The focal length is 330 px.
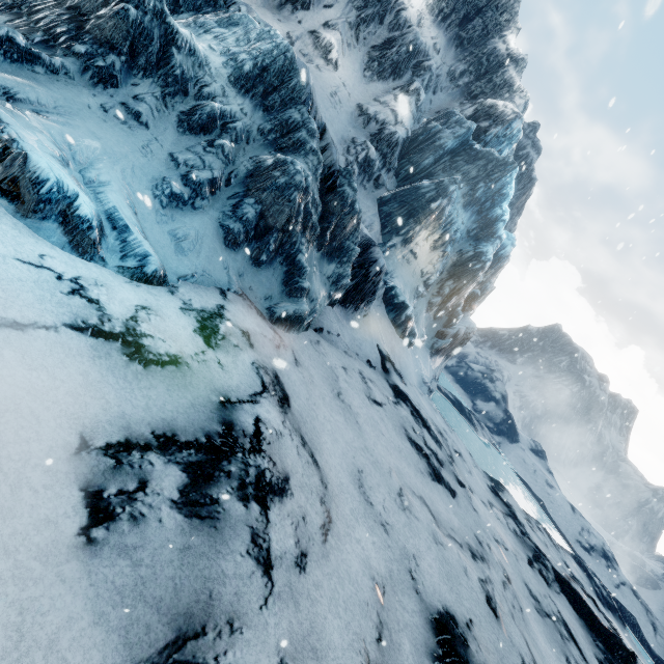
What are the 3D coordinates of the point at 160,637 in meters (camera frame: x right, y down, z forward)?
(-1.42, 2.53, 2.75)

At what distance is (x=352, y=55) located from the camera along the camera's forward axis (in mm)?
21391

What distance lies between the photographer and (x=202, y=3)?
941 cm

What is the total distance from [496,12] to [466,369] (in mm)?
41822

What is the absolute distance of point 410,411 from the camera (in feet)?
43.5

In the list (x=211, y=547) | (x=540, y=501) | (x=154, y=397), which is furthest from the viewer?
(x=540, y=501)

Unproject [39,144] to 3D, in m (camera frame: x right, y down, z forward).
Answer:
(-4.11, -2.64, 4.68)

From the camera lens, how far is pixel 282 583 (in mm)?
3801

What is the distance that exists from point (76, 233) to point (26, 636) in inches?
182

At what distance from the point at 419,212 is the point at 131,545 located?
21.2 metres

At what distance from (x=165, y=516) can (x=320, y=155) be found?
967 centimetres

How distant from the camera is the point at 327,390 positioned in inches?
352

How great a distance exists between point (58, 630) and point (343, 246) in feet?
37.6

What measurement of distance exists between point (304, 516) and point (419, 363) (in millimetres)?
17917

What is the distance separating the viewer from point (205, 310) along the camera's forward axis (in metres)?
6.32

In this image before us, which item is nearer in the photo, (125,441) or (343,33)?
(125,441)

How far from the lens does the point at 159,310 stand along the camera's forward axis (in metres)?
5.38

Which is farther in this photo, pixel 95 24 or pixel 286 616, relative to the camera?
pixel 95 24

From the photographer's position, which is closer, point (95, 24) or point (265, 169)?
point (95, 24)

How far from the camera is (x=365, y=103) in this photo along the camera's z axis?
841 inches

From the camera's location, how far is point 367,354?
14.2 meters

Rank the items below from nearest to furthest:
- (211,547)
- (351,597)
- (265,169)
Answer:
(211,547)
(351,597)
(265,169)

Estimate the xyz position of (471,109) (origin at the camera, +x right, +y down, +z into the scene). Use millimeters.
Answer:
(11112, -17721, 26438)
